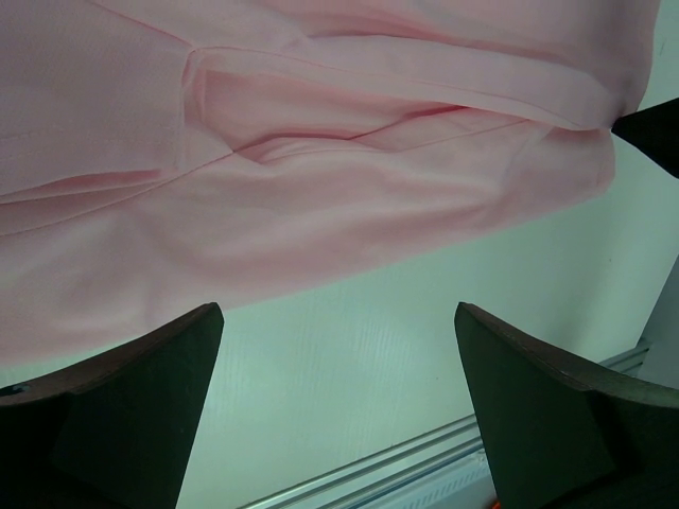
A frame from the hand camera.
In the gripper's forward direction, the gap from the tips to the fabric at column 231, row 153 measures 3.7 in.
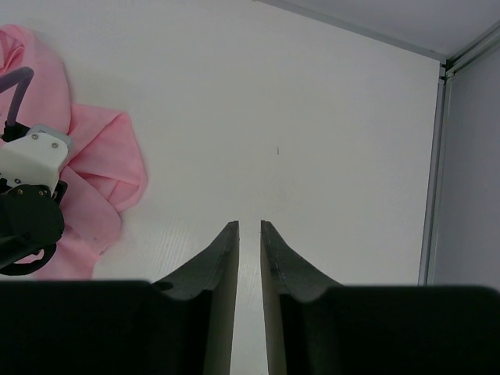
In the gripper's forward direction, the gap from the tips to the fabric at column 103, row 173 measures 9.3 in.
